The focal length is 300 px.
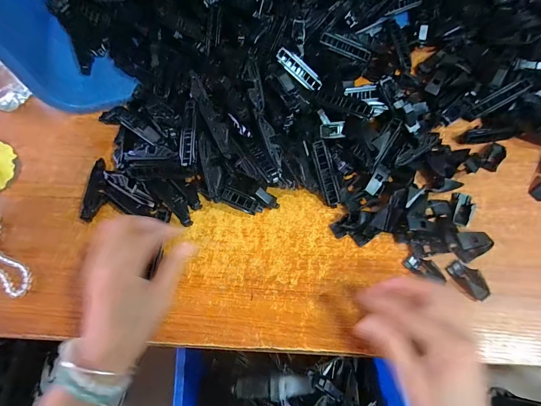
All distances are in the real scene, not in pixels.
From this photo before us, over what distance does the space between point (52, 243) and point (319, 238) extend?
0.990 ft

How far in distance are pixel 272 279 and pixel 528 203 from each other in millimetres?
311

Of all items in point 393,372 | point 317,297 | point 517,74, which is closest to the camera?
point 393,372

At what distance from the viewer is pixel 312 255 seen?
13.20 inches

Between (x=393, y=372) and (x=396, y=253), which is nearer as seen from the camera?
(x=393, y=372)

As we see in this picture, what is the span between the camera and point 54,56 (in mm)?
417

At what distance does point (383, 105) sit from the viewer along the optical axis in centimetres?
38.6

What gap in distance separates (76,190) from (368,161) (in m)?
0.35

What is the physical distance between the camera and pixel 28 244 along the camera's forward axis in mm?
347

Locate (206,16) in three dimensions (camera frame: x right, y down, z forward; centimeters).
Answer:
(-8.9, -25.9, 42.3)

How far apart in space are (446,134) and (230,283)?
0.33 m

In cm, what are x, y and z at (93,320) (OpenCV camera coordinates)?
(-14.0, 9.3, 24.1)

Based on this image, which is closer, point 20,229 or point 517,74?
point 20,229

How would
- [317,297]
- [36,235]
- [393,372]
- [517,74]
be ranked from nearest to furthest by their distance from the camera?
[393,372] < [317,297] < [36,235] < [517,74]

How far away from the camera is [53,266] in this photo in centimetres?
33.5

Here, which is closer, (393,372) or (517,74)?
(393,372)

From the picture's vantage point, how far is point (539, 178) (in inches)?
14.25

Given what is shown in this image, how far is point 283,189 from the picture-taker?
371 mm

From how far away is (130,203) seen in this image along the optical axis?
353 mm

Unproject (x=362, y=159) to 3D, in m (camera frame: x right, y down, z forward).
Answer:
(0.103, -0.048, 0.341)

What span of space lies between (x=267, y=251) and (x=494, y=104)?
1.138ft

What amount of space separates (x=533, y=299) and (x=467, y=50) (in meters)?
0.34

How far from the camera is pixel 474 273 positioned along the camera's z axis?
0.31m
